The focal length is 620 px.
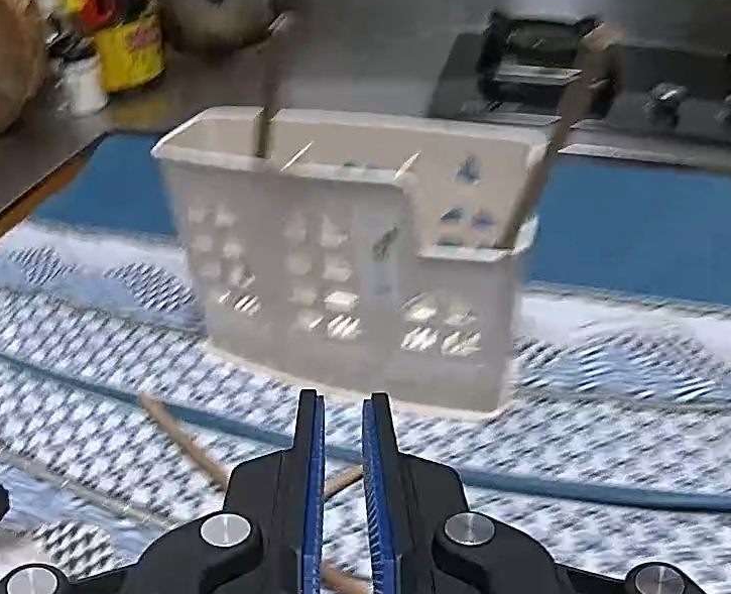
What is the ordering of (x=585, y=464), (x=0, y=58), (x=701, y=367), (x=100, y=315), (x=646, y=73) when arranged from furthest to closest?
(x=646, y=73), (x=0, y=58), (x=100, y=315), (x=701, y=367), (x=585, y=464)

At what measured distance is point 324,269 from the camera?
0.309 m

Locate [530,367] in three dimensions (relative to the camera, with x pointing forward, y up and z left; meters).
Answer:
(0.366, -0.043, -0.100)

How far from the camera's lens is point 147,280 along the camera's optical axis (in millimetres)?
467

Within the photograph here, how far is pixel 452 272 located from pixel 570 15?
0.945 metres

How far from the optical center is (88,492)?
0.311 meters

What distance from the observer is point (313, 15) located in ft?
3.744

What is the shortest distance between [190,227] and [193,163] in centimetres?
4.4

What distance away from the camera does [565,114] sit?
0.192m

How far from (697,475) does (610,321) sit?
135mm

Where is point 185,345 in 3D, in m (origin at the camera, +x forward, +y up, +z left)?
(0.401, -0.033, 0.120)

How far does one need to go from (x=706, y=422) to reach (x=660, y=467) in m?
0.045

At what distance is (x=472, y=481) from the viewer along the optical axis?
0.304 meters

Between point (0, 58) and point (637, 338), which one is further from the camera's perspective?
point (0, 58)

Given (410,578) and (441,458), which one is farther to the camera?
(441,458)

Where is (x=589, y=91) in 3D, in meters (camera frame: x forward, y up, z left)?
(0.179, 0.064, -0.071)

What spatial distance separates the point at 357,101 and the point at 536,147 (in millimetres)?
560

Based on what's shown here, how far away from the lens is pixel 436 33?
1067 mm

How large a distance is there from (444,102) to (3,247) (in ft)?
1.845

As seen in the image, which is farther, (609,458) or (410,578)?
(609,458)

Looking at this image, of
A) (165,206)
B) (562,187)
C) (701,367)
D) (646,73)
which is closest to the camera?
(701,367)

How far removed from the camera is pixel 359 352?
334mm

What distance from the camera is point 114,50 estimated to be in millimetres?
853
